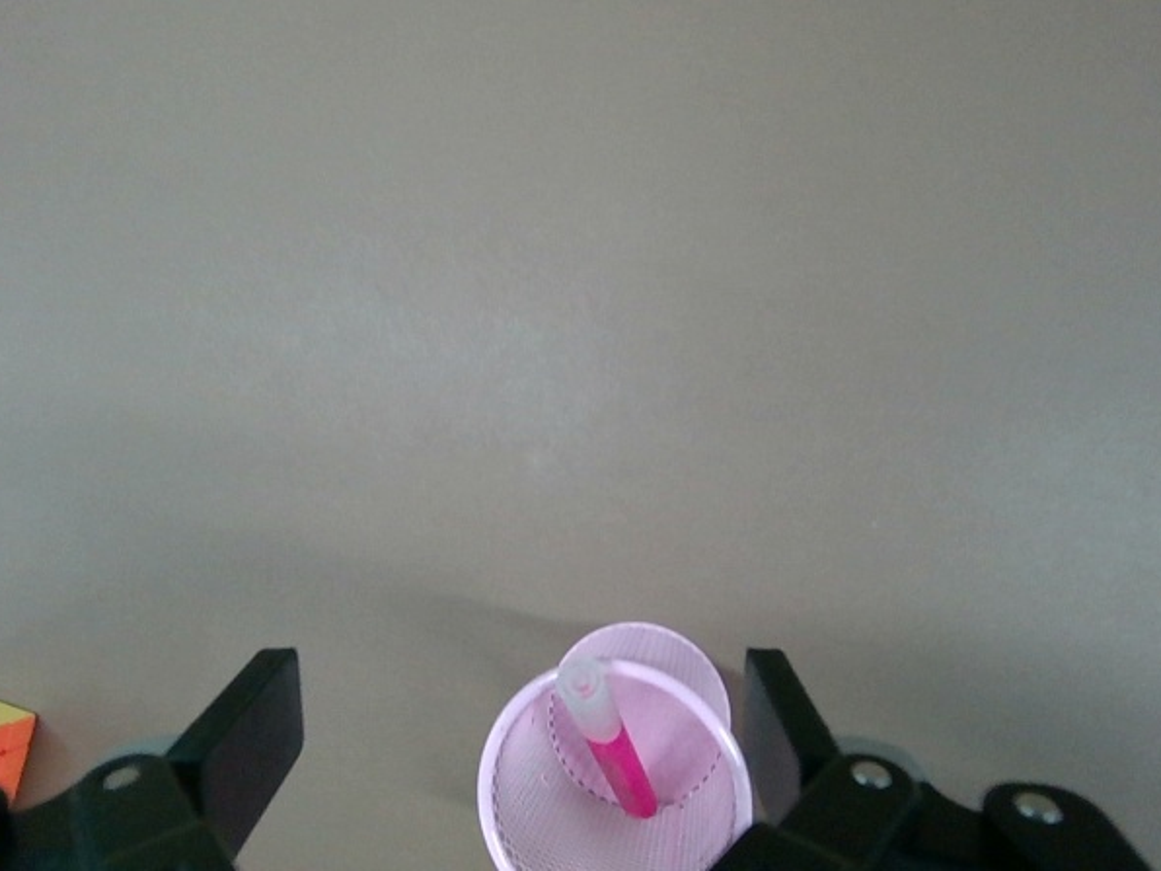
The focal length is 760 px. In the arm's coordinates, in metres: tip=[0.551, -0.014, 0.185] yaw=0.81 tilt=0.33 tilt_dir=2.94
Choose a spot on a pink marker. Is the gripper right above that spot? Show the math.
Pink marker: at (616, 757)
Going straight down, the gripper lands at: (621, 621)
Offset right in the picture ≈ 0.005 m
Offset up in the picture ≈ -0.041 m
Picture right, in the arm's axes = (cos(yaw), sin(yaw)) = (cos(0.81), sin(0.81)) = (0.689, 0.724)
Picture up, in the arm's axes = (-sin(yaw), cos(yaw)) = (-0.724, 0.689)
Move = offset right * picture right + offset up * picture up = 0.005 * (0.689, 0.724) + (-0.041) * (-0.724, 0.689) = (0.033, -0.025) m
Goal = tip + move = (0.551, -0.014) + (0.033, -0.025) = (0.584, -0.039) m
Distance to move = sqrt(0.033^2 + (-0.025)^2) = 0.041 m
Lined up (within 0.02 m)? 0.041 >= 0.02, so no
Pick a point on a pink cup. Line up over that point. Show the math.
Pink cup: at (507, 805)
Going straight down, the gripper lands at: (621, 621)
Offset right in the picture ≈ -0.034 m
Offset up in the picture ≈ -0.057 m
Picture right, in the arm's axes = (cos(yaw), sin(yaw)) = (cos(0.81), sin(0.81)) = (0.689, 0.724)
Picture up, in the arm's axes = (-sin(yaw), cos(yaw)) = (-0.724, 0.689)
Move = offset right * picture right + offset up * picture up = -0.034 * (0.689, 0.724) + (-0.057) * (-0.724, 0.689) = (0.018, -0.064) m
Goal = tip + move = (0.551, -0.014) + (0.018, -0.064) = (0.569, -0.078) m
Distance to move = sqrt(0.018^2 + (-0.064)^2) = 0.066 m
Already lined up (within 0.02 m)? 0.066 >= 0.02, so no
